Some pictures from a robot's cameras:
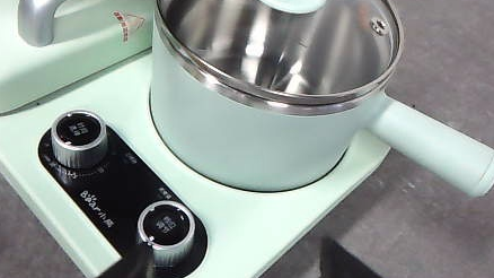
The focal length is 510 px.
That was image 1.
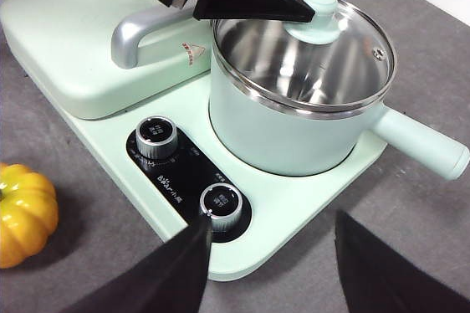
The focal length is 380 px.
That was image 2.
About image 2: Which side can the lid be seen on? right
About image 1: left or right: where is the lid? right
